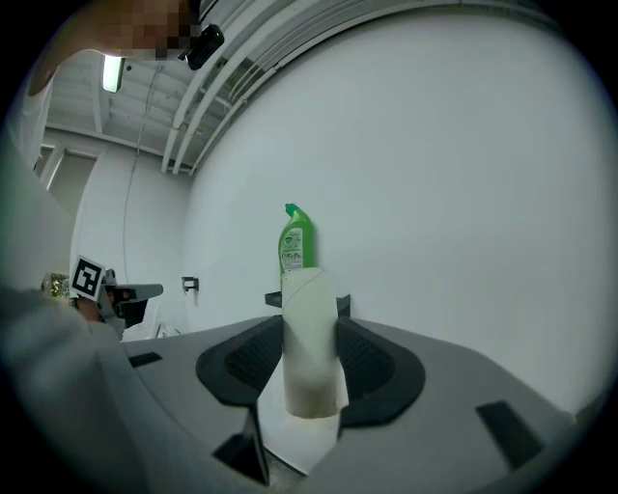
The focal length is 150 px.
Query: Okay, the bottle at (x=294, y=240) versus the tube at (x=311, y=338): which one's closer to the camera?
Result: The tube, by the look of it.
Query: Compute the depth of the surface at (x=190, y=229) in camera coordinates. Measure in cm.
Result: The depth is 131.6 centimetres.
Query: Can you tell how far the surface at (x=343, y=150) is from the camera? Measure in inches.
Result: 13.2 inches or so.
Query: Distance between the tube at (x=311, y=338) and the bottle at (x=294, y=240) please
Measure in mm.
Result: It comes to 255 millimetres.
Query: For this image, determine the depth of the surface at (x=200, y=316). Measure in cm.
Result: The surface at (x=200, y=316) sits about 88.8 centimetres away.
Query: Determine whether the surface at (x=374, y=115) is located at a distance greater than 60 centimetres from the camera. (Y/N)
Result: N.
